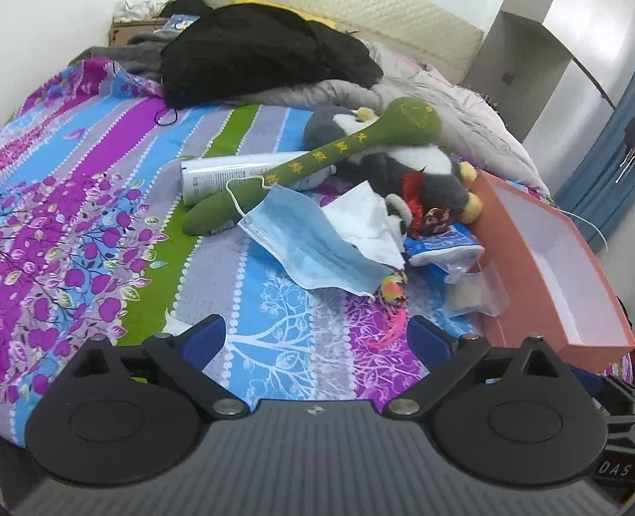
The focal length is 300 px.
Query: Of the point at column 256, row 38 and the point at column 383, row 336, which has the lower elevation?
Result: The point at column 383, row 336
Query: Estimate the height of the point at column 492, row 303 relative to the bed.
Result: About 1.2 inches
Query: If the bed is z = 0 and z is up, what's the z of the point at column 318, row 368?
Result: About 0.0 inches
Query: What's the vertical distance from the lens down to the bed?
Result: About 10.5 inches
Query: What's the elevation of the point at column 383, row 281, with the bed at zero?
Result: About 0.9 inches
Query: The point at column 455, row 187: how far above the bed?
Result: About 3.1 inches
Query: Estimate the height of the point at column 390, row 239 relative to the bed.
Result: About 2.1 inches
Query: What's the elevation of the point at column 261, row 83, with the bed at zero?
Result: About 2.1 inches
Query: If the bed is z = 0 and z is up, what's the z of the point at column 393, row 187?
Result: About 1.4 inches
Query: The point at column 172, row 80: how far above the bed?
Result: About 1.8 inches
